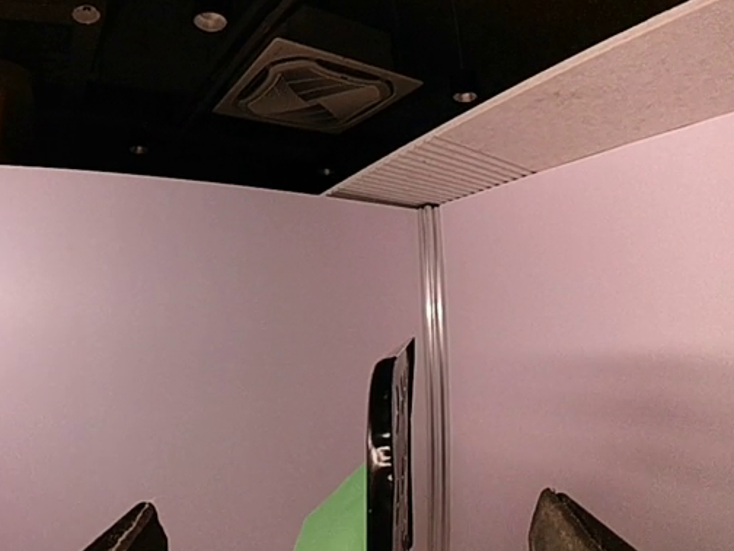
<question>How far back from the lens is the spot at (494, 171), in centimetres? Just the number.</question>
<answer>74.9</answer>
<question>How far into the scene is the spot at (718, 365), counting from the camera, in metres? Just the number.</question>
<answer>0.507</answer>
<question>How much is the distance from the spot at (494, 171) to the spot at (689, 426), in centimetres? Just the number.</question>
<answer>47.2</answer>
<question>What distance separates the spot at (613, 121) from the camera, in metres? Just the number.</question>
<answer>0.554</answer>
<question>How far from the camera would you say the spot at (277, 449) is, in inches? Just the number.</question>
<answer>28.3</answer>
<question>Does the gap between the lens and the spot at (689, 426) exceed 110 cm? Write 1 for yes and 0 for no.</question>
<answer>0</answer>
